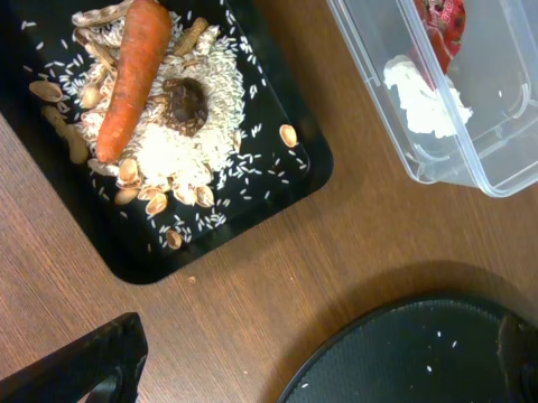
[INFO] the carrot at pixel (148, 24) left/right of gripper: left
[INFO] L/R offset from the gripper to the shallow black tray at pixel (123, 234) (millimetres; positive means right): -162
[INFO] fingertip advance needed to reach the shallow black tray at pixel (123, 234) (millimetres): 179
[INFO] the carrot at pixel (148, 24) approach depth from the gripper tips (millimetres): 216
[INFO] Fingers up or down in cam image for the carrot at pixel (148, 24): up
